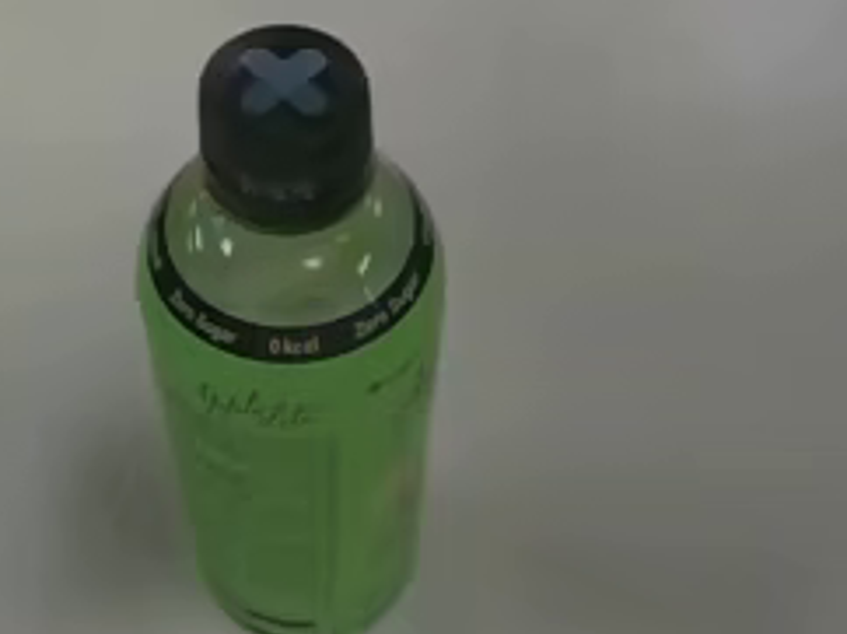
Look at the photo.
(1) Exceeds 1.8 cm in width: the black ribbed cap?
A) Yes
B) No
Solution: A
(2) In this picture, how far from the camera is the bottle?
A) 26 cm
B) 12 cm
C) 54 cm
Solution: A
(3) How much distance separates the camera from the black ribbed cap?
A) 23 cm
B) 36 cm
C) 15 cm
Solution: A
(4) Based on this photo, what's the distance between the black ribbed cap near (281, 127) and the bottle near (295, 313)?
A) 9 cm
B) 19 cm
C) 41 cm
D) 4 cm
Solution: D
